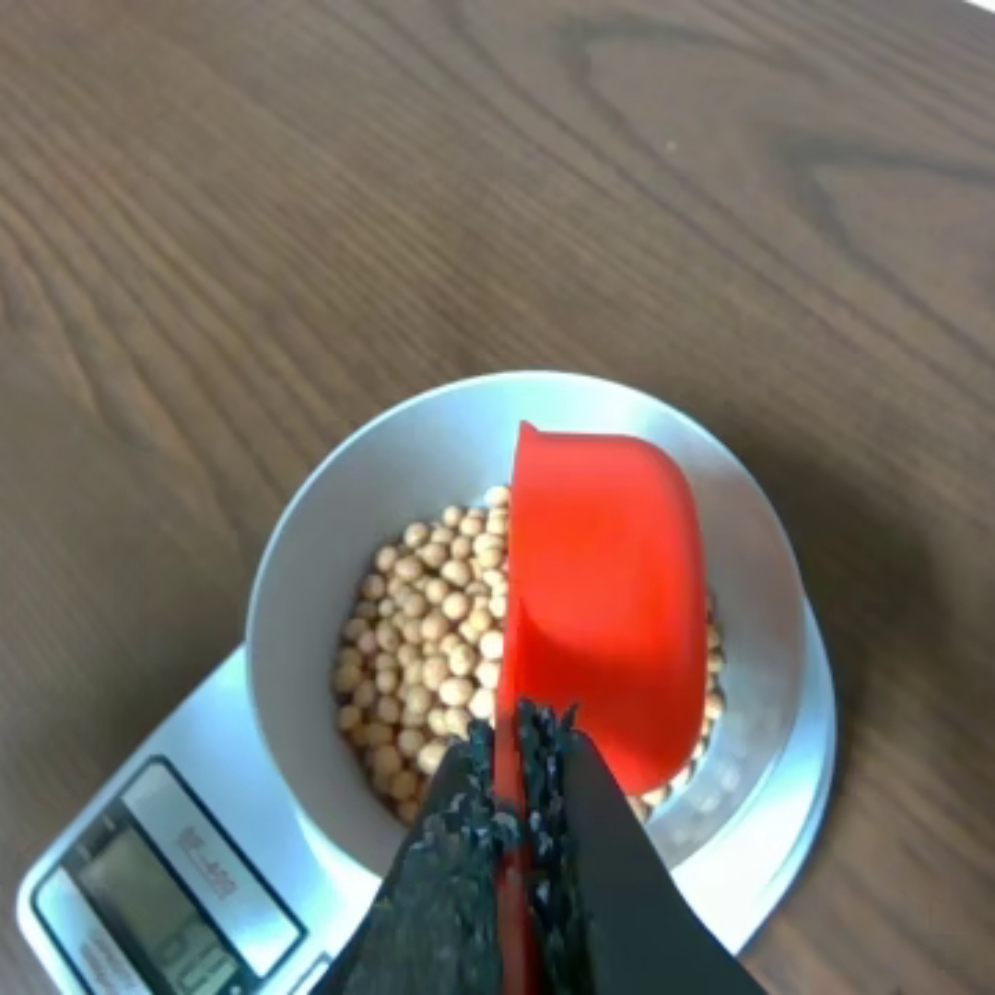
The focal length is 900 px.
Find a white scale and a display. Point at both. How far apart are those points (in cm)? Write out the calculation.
White scale: at (181, 896), depth ≈ 24.1 cm
Display: at (125, 880), depth ≈ 24.6 cm
Offset in the image plane ≈ 1.7 cm
Depth offset = 24.6 - 24.1 = 0.5 cm
Distance = √(offset in the image plane² + depth offset²) = √(1.7² + 0.5²) = 1.8 cm
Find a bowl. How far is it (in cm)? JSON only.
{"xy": [432, 451], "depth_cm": 22.3}
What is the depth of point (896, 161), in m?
0.325
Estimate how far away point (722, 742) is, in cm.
19.7
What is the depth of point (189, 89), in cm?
40.1
